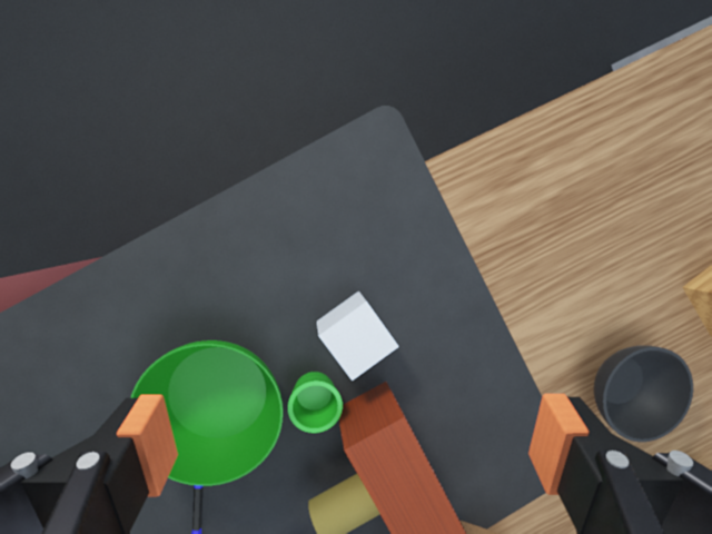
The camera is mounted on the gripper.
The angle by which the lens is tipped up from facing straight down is 10°.
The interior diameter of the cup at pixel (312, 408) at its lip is 3.9 cm.
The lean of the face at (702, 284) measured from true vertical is 0°.
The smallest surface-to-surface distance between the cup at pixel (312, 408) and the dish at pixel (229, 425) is 0.6 cm.
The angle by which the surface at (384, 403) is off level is 90°.
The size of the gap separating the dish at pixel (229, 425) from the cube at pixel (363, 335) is 4.9 cm.
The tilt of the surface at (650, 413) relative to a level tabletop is 60°.
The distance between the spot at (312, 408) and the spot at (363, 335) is 9.8 cm.
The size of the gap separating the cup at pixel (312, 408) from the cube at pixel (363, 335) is 1.8 cm.
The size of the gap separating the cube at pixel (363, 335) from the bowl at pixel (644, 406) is 20.2 cm.
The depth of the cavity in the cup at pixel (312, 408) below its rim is 2.8 cm.
